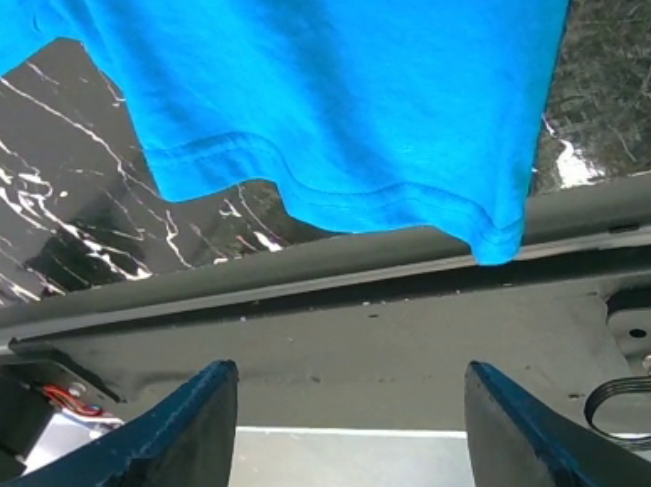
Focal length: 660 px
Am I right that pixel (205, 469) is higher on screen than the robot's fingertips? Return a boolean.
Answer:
false
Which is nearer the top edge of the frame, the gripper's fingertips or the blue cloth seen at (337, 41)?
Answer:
the blue cloth seen at (337, 41)
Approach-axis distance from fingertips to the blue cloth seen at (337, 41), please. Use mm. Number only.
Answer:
97
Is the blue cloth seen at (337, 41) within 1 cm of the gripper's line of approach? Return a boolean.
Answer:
false
